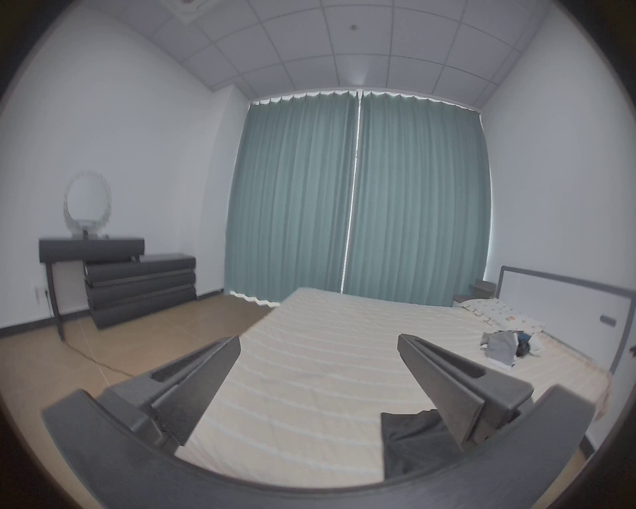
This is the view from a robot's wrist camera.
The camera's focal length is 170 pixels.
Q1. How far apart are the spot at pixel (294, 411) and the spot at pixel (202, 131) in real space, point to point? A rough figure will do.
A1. ~2.9 m

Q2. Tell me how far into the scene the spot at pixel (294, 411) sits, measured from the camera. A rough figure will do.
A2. ~0.4 m

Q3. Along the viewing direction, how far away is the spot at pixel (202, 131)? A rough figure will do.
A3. ~1.7 m

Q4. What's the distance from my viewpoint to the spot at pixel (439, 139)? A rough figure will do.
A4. ~1.5 m

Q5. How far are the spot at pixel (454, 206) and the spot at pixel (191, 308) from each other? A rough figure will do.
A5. ~3.2 m

